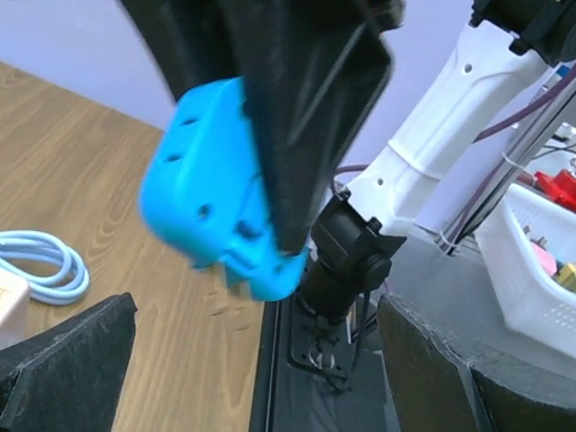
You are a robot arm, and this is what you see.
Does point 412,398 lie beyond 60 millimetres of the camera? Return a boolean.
True
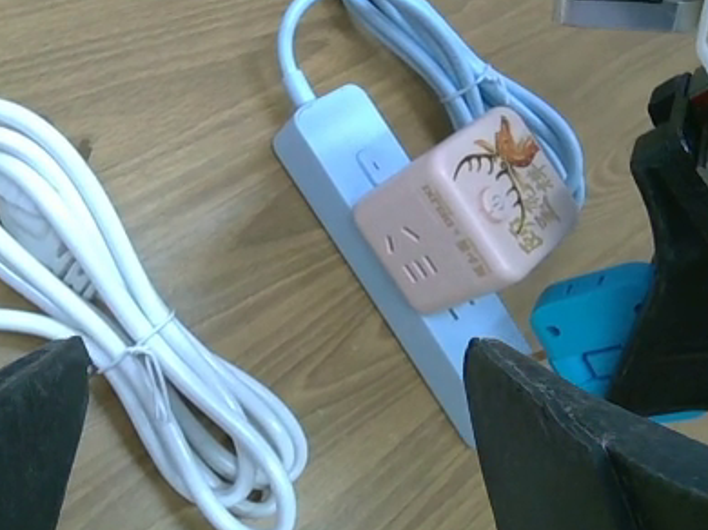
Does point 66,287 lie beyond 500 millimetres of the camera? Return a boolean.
False
